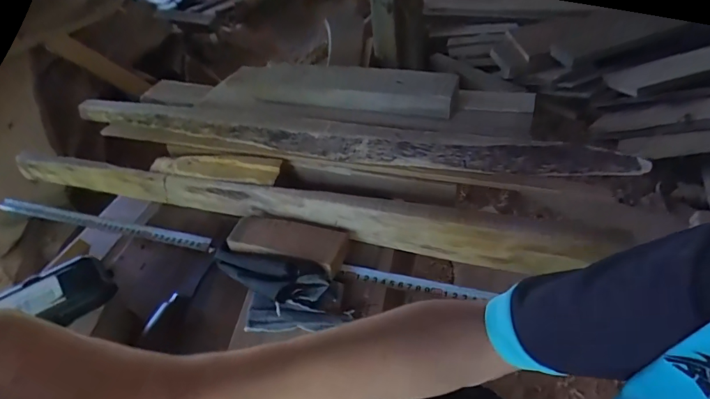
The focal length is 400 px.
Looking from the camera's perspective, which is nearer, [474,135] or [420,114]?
[474,135]

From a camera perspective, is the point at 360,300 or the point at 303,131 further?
the point at 303,131

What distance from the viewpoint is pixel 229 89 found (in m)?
0.687

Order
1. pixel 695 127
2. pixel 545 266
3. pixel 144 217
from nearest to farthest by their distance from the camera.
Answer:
1. pixel 545 266
2. pixel 144 217
3. pixel 695 127

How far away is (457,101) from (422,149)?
0.405 feet

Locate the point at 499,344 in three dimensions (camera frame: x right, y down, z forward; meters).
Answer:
(0.092, 0.092, 0.255)

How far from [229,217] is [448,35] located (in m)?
1.830

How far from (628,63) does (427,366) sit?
1.861m

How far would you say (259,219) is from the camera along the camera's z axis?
0.498 meters

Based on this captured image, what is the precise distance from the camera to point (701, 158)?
1344 millimetres

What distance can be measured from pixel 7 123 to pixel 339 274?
1869 millimetres

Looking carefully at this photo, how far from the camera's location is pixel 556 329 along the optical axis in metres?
0.227

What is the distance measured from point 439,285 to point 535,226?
0.398 ft

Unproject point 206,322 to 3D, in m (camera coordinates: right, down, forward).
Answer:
(-0.163, 0.135, 0.439)

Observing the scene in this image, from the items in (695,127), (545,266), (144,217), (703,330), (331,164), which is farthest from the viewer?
(695,127)

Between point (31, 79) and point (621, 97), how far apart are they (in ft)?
8.754

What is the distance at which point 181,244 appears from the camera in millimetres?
527

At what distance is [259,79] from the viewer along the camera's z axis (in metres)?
0.689

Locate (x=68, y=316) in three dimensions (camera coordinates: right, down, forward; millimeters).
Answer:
(-263, 107, 366)

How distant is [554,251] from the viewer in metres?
0.413

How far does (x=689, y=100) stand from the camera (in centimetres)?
145.3

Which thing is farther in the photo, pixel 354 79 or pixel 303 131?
pixel 354 79

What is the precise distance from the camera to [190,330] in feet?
1.426
